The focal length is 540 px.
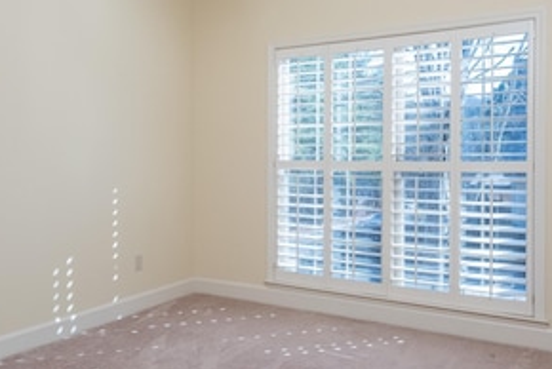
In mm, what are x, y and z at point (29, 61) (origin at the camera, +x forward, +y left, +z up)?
(3168, 1480, 739)

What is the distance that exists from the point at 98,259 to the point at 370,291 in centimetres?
188

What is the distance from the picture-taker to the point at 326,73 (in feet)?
12.8

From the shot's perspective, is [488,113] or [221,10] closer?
[488,113]

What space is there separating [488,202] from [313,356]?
141 centimetres

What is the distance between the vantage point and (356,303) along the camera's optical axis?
3.83 metres

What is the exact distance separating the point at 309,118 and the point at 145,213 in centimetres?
143

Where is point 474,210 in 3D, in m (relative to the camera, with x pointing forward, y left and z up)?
(3.39, -1.23, -0.15)

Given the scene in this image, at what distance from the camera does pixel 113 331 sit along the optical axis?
3.53m

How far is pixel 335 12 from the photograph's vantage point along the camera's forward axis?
3.85 meters

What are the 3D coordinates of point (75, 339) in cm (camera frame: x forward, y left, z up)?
(338, 126, -97)

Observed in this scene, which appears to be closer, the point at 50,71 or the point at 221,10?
the point at 50,71

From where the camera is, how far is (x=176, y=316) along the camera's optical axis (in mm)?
3879

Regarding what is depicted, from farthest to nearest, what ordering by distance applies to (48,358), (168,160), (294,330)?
(168,160), (294,330), (48,358)

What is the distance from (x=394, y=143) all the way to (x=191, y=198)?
1792 millimetres

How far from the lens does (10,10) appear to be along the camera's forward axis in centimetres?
304

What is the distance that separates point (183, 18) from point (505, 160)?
2718 millimetres

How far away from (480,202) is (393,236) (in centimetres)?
62

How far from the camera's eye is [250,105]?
4255mm

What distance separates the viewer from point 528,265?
128 inches

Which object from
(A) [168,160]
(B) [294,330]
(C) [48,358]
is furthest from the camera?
(A) [168,160]

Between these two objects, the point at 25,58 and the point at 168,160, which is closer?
the point at 25,58

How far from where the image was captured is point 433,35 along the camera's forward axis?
3.49 meters
